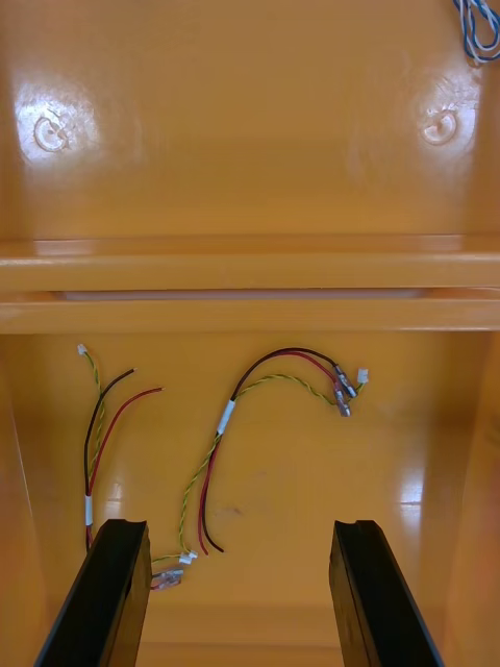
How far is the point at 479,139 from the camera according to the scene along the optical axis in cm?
21.6

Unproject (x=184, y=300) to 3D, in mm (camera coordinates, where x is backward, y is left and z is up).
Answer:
(-180, 25, 14)

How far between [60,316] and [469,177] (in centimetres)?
22.2

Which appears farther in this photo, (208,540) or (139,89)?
(208,540)

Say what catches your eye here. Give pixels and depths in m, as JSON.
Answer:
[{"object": "yellow bin", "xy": [417, 438], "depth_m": 0.265}]

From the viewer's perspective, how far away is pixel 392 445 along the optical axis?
10.50 inches

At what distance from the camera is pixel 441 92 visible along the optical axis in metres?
0.210

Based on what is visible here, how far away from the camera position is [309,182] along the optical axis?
0.225 meters

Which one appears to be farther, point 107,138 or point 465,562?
point 465,562

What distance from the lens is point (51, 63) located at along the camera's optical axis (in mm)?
212

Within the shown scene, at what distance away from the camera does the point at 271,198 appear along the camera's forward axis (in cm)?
22.7

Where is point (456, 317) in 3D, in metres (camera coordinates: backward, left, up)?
(-0.177, -0.093, 0.007)

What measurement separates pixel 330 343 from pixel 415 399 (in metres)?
0.067

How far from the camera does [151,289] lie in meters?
0.179

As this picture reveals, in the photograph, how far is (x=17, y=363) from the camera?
0.846 feet

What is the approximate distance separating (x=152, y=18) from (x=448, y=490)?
0.331 m

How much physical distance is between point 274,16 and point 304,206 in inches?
3.69

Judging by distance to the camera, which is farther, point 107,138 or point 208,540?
point 208,540
